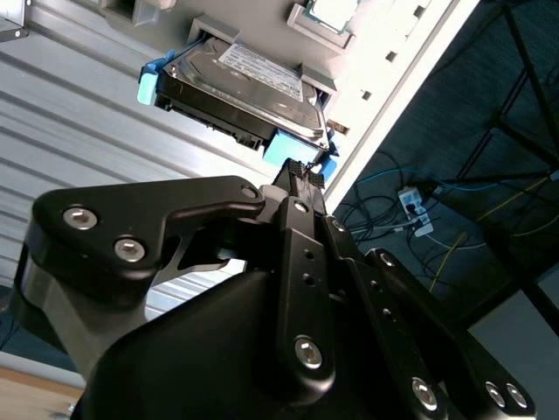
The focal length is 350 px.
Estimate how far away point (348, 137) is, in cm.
35.5
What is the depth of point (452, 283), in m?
1.544
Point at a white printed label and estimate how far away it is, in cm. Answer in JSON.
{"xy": [238, 57], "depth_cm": 24.7}
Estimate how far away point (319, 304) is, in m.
0.079
